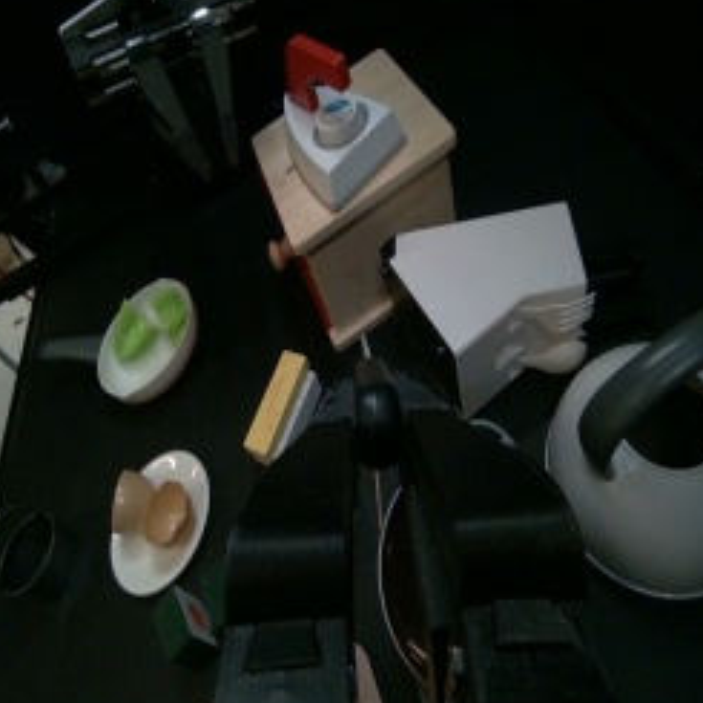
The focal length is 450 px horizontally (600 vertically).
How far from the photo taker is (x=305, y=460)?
95 millimetres

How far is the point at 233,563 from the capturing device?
0.072 metres

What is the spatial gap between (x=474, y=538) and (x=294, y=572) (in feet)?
0.097

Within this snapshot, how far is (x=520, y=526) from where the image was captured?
7.4 cm

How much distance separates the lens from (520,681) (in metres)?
0.066

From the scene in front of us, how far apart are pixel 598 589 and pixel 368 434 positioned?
0.270 metres

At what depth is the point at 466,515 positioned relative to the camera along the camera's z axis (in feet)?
0.253

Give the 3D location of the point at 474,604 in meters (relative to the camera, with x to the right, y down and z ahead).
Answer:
(0.020, 0.031, 0.073)

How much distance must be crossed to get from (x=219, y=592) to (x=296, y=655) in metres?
0.322

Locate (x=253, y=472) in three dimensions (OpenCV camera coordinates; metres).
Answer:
(-0.092, 0.085, 0.426)

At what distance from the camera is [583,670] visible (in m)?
0.066

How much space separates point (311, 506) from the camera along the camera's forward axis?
0.081m

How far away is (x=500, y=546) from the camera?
73mm

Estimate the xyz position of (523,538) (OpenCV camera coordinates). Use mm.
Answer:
(28, 23, 73)

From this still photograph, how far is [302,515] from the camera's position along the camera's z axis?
3.12 inches
